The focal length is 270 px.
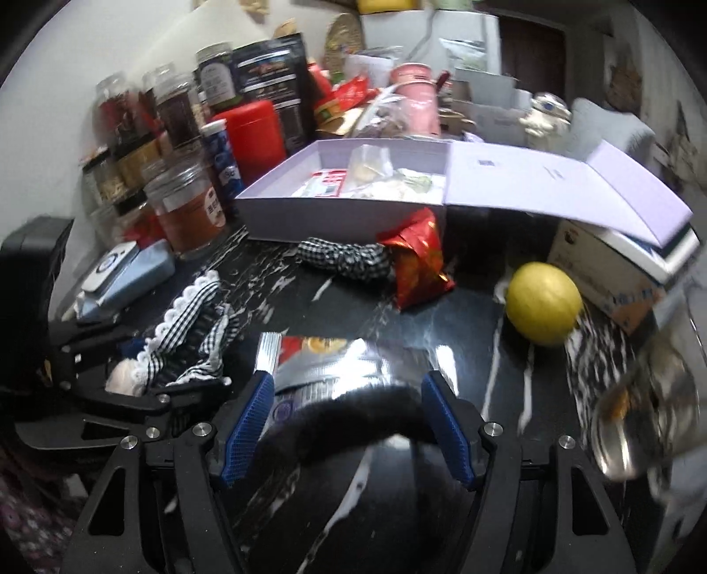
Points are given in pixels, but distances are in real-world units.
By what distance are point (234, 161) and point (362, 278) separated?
26.0 centimetres

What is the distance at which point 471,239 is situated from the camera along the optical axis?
10.29 inches

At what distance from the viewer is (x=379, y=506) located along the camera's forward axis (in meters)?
0.117

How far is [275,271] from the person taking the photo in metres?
0.264

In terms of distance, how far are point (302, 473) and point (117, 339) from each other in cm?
15.6

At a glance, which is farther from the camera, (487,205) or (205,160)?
(205,160)

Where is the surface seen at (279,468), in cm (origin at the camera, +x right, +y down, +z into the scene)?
(-4.1, 10.1, 13.8)

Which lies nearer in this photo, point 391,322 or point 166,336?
point 166,336

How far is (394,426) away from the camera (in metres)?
0.150

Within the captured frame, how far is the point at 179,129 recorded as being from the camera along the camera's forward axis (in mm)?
251

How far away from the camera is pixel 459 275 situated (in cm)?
22.9

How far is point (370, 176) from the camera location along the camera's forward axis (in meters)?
0.355

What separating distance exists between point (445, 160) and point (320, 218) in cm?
24.0

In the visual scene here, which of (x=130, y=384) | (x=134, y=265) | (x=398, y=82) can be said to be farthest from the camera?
(x=398, y=82)

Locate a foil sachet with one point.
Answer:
[336,362]

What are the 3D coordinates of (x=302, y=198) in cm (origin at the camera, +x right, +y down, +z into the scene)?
(-4.4, -9.8, 24.4)

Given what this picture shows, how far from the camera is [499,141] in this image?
19.25 inches

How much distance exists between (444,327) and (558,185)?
197 millimetres
